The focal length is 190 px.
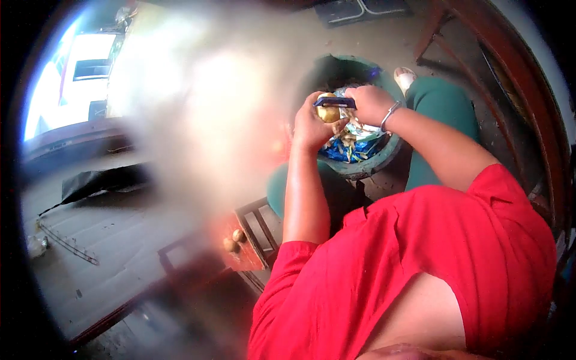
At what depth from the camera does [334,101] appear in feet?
1.043

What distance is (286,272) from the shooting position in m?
0.250

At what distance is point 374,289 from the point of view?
0.153 m

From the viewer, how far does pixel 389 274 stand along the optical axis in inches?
6.23

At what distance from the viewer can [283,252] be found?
296 mm

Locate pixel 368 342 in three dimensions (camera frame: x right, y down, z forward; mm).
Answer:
(62, 148, 120)

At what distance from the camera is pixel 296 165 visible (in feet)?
1.099

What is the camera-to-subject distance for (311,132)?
1.055 ft

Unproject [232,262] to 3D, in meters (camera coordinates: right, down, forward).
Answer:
(-0.345, 0.373, 0.808)

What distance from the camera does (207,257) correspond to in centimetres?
82.8

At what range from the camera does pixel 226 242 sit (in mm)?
737
